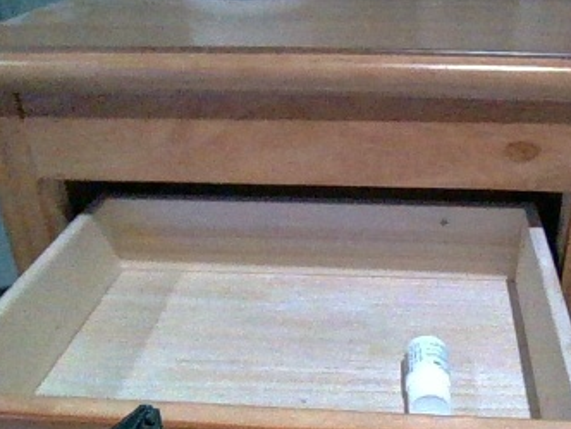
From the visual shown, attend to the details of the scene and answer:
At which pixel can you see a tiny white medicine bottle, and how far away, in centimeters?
(429, 373), 37.3 centimeters

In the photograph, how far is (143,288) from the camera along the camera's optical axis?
54.4cm

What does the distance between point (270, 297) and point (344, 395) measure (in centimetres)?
12.3

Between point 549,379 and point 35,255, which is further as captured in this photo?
point 35,255

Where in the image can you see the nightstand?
(349, 31)

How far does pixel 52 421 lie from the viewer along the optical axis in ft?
0.939

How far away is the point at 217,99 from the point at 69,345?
0.646 feet

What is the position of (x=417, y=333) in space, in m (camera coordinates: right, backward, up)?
(0.089, -0.454, -0.081)

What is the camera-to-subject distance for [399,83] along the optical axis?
0.432 metres

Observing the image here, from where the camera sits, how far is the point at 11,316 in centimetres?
43.2

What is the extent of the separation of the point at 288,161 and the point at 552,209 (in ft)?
0.641

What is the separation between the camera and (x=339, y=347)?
45.0 centimetres

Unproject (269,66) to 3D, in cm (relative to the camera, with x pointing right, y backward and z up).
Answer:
(-0.9, -44.6, 9.2)

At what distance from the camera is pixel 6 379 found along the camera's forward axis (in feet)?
1.373

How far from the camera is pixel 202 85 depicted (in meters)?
0.461

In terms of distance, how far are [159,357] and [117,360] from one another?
27mm

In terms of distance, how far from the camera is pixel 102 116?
19.79 inches

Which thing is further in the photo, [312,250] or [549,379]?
[312,250]
